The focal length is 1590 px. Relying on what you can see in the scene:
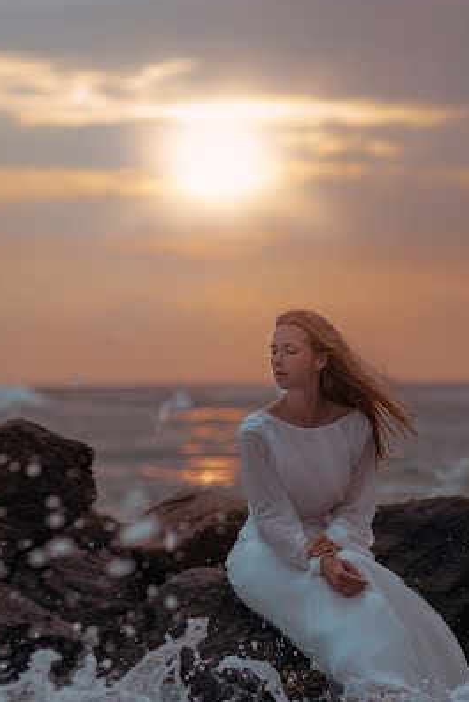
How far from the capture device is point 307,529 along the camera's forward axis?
25.5ft

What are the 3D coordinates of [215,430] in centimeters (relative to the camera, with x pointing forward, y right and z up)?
(4477, -55, -225)

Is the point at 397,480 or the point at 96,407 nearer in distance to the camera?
the point at 397,480

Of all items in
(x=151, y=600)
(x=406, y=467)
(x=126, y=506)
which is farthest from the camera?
(x=406, y=467)

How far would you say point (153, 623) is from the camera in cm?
944

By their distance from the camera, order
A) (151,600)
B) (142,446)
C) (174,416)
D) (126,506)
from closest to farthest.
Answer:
(151,600)
(126,506)
(142,446)
(174,416)

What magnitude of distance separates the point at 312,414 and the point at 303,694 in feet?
4.47

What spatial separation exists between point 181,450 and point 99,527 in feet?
82.9

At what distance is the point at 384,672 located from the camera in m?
7.06

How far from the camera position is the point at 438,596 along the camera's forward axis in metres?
9.18

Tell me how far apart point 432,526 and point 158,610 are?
1.97m

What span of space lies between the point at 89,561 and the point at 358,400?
2.86m

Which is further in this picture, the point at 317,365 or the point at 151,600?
the point at 151,600

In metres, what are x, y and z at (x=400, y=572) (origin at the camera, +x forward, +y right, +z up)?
(9.34, 0.98, -1.31)

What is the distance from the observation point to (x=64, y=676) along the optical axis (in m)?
9.04

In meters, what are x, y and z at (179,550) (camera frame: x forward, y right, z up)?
(10.51, -0.36, -1.32)

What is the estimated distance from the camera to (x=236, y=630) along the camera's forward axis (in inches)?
309

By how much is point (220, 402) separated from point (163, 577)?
197 feet

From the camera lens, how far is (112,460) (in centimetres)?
3253

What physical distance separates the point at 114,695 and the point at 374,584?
135cm

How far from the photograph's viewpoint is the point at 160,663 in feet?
25.5

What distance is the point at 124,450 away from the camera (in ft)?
117

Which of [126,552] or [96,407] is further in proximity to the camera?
[96,407]
